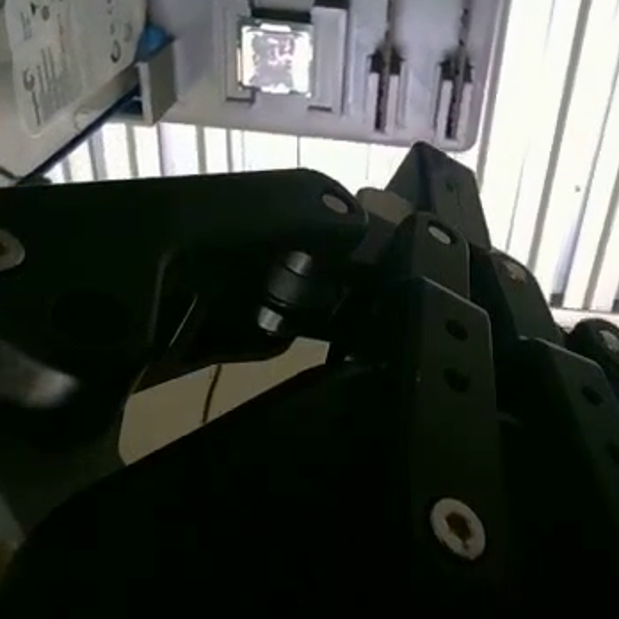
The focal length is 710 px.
Any idea how wide the processor chip at column 274, row 47 is, in m? ~0.035 m
